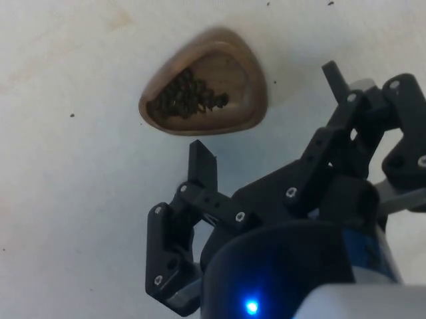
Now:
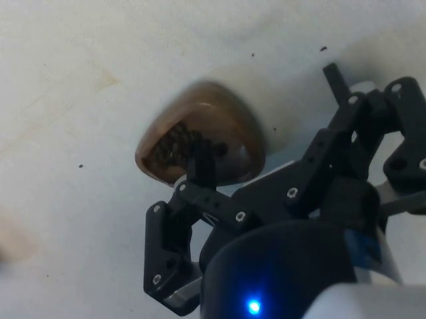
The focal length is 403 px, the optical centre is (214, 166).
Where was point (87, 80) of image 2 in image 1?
[100, 18]
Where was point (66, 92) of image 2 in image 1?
[75, 29]
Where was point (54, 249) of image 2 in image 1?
[21, 215]
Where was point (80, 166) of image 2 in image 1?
[72, 115]
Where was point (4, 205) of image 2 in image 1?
out of view
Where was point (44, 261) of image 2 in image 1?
[5, 231]
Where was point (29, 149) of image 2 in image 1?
[19, 94]
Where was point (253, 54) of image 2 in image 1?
[268, 3]
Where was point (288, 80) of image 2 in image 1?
[296, 32]
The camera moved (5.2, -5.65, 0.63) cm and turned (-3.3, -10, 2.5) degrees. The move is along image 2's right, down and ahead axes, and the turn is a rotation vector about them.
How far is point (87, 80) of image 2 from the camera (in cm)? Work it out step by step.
Same point in image 1: (100, 18)
Lens distortion: small
Without the rotation = (100, 18) rotated by (3.3, 10, -2.5) degrees = (165, 0)
Parallax in y = 0 - 80 = -80 px
Pixels from centre = 0 - 166 = -166 px
Depth = (focal length * move down - pixels from centre * move ahead) / parallax = (403 * (-5.65) - (-166) * 0.63) / (-80) = (-2276.95 - (-104.58)) / (-80) = -2172.37 / (-80) = 27.2 cm
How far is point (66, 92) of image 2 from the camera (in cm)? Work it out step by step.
Same point in image 1: (75, 29)
Lens distortion: small
Without the rotation = (75, 29) rotated by (3.3, 10, -2.5) degrees = (142, 14)
Parallax in y = 14 - 92 = -78 px
Pixels from centre = 14 - 166 = -152 px
Depth = (focal length * move down - pixels from centre * move ahead) / parallax = (403 * (-5.65) - (-152) * 0.63) / (-78) = (-2276.95 - (-95.76)) / (-78) = -2181.19 / (-78) = 28.0 cm
